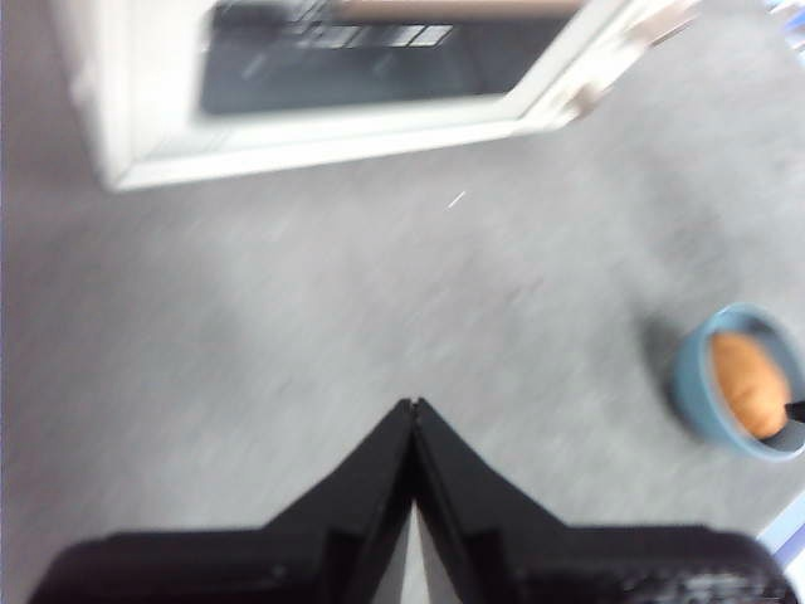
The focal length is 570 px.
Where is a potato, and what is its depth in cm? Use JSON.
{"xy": [752, 384], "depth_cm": 44.3}
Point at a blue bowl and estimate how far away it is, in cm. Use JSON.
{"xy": [697, 393], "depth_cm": 43.7}
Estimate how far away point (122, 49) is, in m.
0.24
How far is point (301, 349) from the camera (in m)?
0.37
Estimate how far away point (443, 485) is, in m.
0.09
